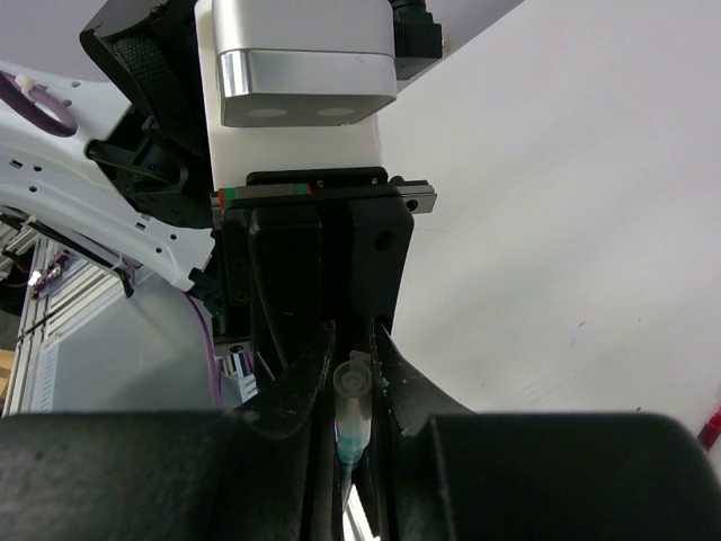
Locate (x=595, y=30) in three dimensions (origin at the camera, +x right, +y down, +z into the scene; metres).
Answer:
(0.302, -0.307, 0.556)

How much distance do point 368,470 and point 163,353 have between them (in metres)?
0.554

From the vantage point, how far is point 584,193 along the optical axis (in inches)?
17.72

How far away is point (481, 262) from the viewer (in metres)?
0.465

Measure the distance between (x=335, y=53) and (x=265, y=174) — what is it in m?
0.053

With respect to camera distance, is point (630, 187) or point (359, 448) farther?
point (630, 187)

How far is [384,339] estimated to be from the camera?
0.125 meters

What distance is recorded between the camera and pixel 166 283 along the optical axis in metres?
0.710

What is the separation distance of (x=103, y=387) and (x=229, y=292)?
61.8 cm

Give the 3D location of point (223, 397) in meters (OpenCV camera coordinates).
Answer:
(-0.165, 0.154, 0.537)

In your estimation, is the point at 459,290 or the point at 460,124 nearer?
the point at 459,290

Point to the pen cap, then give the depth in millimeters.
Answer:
[352,408], 116 millimeters

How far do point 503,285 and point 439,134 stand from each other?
251 mm

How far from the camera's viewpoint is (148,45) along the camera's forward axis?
16.0 centimetres

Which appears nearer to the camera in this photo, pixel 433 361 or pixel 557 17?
pixel 433 361

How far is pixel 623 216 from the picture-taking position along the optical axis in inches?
16.47

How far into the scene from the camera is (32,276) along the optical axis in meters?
0.955

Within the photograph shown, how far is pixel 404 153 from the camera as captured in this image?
60.4 cm
